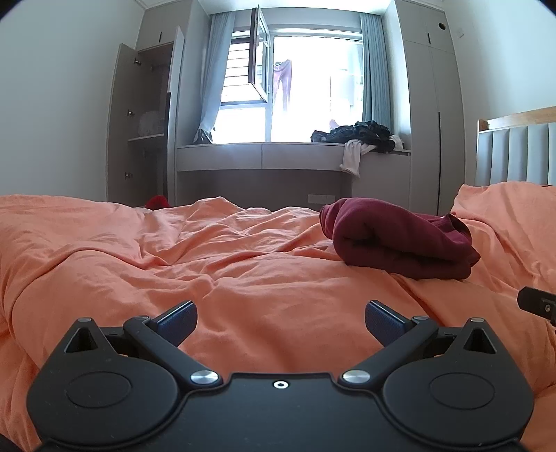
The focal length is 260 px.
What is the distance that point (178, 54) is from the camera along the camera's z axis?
5.145ft

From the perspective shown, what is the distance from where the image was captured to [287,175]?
2.370 m

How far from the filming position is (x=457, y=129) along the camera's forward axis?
65.82 inches

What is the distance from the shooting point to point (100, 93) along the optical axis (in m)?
1.426

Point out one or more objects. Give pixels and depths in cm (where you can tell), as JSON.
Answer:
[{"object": "open wardrobe", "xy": [146, 125], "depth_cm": 196.6}, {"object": "window bench", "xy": [278, 153]}, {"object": "dark red garment", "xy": [400, 240], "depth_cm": 27.2}, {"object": "orange duvet", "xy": [174, 264]}]

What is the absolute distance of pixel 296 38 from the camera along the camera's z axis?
2209 mm

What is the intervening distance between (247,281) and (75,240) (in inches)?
19.17

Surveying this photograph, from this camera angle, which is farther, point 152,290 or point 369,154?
point 369,154

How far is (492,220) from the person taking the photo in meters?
0.552

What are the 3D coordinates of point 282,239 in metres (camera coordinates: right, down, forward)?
(-0.001, -0.005, 0.544)

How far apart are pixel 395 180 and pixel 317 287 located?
1845 mm

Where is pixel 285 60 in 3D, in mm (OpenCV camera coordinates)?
(24, -1973, 2340)

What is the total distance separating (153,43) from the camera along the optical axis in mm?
1649

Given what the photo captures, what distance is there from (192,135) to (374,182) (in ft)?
5.303

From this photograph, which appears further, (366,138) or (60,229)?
(366,138)

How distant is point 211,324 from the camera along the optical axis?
0.199 m

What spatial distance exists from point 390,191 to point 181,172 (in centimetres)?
167.1

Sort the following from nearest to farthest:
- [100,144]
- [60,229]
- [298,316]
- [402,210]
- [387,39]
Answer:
[298,316] → [402,210] → [60,229] → [100,144] → [387,39]
